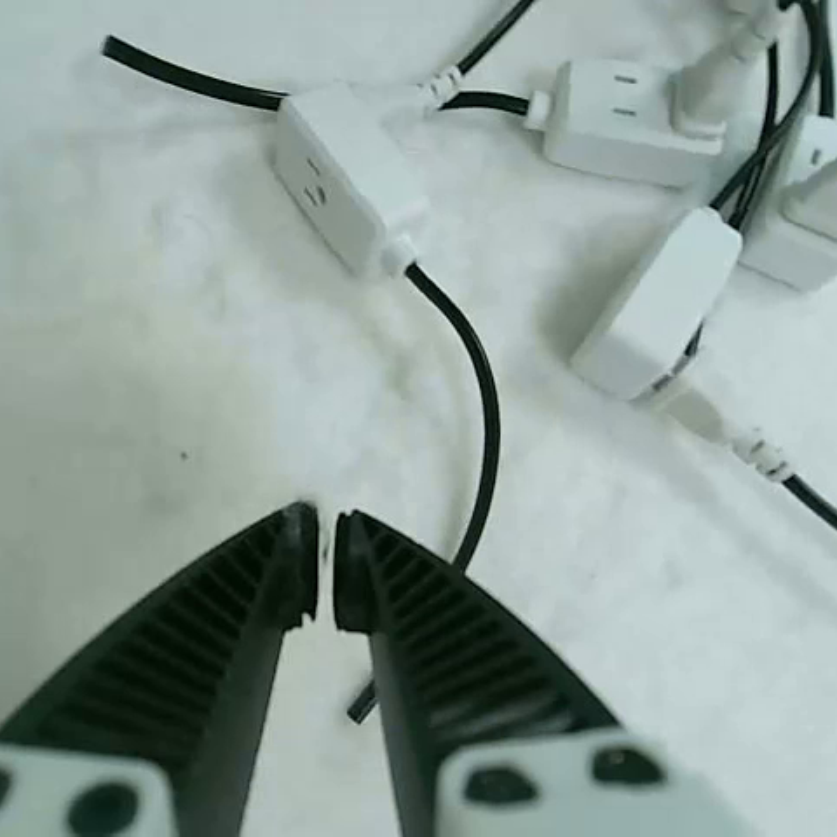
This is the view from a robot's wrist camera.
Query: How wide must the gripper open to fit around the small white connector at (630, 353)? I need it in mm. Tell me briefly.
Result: Side to side, the width of the small white connector at (630, 353) is about 22 millimeters.
